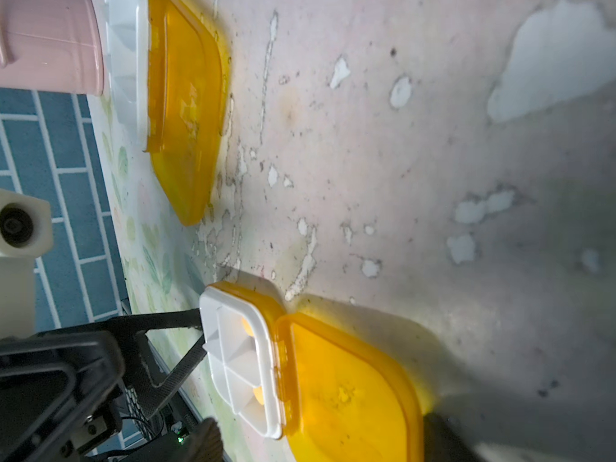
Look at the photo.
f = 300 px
Given the point at x=273, y=217 and the point at x=393, y=188, the farther one from the lens is the point at x=273, y=217.
Between the point at x=315, y=284 and the point at x=244, y=387, the lens is nearest to the point at x=315, y=284.
In this image, the depth of the point at x=330, y=26 is roughly 10 cm.
Measured from the camera, the point at x=318, y=281 is 12 cm away.
